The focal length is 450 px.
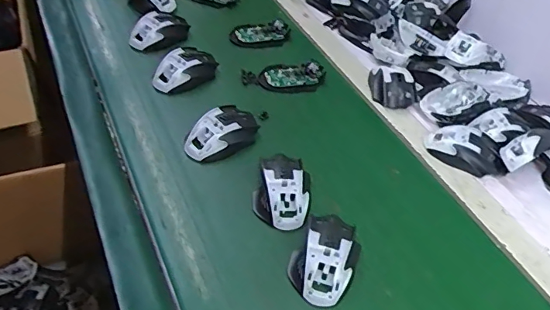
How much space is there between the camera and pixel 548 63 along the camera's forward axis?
2.580 ft

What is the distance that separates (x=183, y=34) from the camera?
85.3 centimetres

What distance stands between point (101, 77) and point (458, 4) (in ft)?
2.276

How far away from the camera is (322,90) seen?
2.570 feet

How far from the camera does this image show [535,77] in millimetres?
806

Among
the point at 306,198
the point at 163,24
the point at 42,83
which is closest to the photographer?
the point at 306,198

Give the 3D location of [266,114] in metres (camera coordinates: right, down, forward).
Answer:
(-0.013, -0.064, 0.710)

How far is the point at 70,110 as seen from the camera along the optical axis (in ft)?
2.181

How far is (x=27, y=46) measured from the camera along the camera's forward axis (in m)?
0.939

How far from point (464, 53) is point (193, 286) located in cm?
60.4

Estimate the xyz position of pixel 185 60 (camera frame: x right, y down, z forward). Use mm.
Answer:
(-149, -158, 745)

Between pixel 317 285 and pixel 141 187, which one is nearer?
pixel 317 285

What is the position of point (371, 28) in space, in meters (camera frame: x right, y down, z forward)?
(0.194, -0.255, 0.903)

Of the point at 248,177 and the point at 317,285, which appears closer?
the point at 317,285

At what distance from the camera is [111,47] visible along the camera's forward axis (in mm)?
811

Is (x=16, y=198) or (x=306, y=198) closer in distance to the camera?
(x=306, y=198)

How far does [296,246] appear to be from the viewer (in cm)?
55.7

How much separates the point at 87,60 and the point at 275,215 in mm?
464

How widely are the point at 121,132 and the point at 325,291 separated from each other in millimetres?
374

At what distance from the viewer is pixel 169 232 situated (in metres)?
0.561

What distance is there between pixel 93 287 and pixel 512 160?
0.784 metres

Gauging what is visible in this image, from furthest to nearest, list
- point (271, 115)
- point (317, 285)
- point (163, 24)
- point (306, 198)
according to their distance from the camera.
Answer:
point (163, 24), point (271, 115), point (306, 198), point (317, 285)

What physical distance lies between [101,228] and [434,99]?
55.6cm
